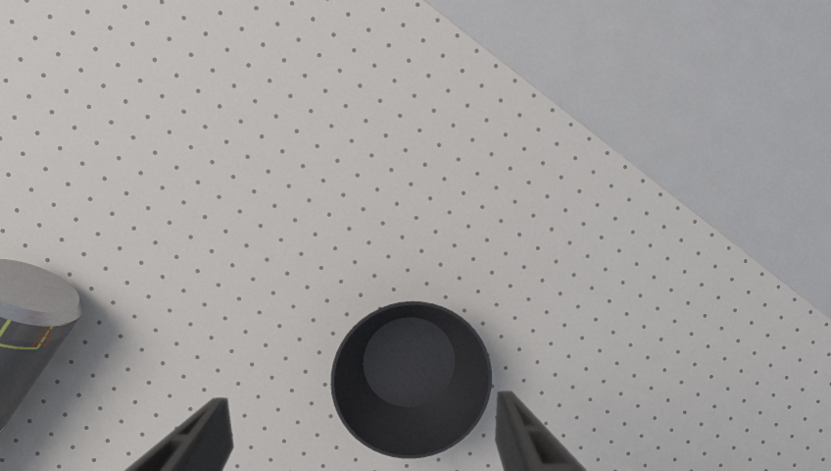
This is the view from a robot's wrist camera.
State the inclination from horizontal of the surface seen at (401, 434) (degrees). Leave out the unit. 63
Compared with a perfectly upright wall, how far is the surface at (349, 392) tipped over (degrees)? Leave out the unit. 28
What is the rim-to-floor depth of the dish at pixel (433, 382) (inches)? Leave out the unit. 1.1
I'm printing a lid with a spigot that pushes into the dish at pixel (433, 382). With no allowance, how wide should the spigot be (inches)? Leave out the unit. 3.2
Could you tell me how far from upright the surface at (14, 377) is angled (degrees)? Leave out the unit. 26
